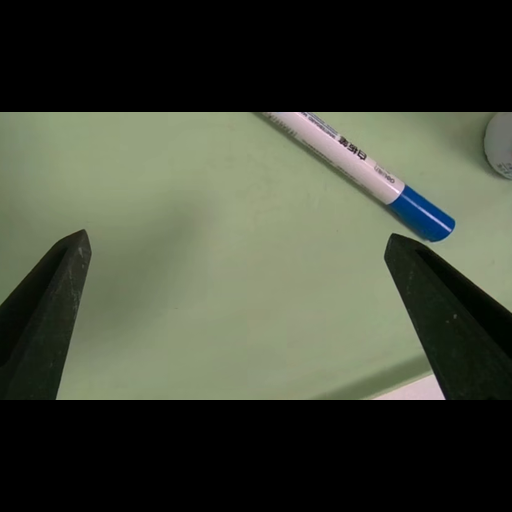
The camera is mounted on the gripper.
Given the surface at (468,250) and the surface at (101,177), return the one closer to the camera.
surface at (101,177)
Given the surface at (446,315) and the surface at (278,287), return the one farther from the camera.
surface at (278,287)
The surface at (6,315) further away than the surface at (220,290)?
No
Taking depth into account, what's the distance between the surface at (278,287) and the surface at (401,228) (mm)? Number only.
85
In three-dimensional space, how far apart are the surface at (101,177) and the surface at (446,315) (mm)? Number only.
188
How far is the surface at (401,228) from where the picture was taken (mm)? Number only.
256
